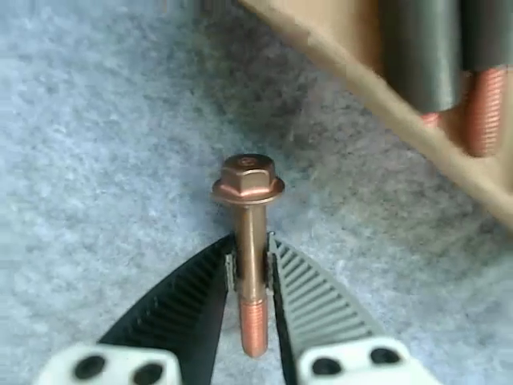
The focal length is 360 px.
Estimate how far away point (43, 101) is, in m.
0.104
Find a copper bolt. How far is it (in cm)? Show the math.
Location: (486, 92)
Edges: (479, 155), (489, 69)
Span in pixels = √((489 - 479)² + (155 - 69)²) = 87 px
Real span ≈ 2.4 cm
Distance from the camera = focal length × real span / span in pixels = 360 × 2.4 / 87 = 9.9 cm
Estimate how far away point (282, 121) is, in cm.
10.8
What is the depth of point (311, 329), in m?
0.085
